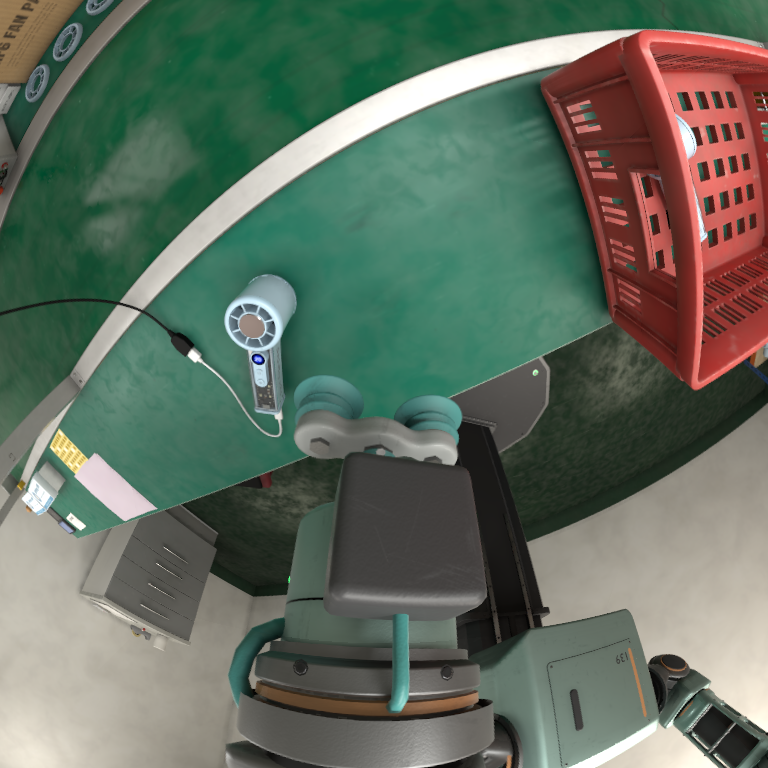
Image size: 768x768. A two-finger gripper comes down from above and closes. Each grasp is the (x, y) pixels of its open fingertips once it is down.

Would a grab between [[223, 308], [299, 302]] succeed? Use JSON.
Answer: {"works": true}

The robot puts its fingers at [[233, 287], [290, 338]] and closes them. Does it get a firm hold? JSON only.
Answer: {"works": true}

